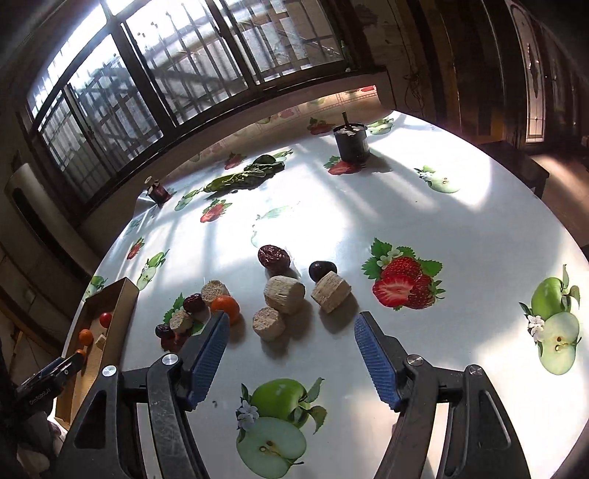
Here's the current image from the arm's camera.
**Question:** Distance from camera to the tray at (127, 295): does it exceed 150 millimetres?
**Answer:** Yes

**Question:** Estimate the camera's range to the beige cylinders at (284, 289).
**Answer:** 198 millimetres.

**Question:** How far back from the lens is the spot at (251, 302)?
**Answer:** The camera is 241 millimetres from the spot at (251, 302).

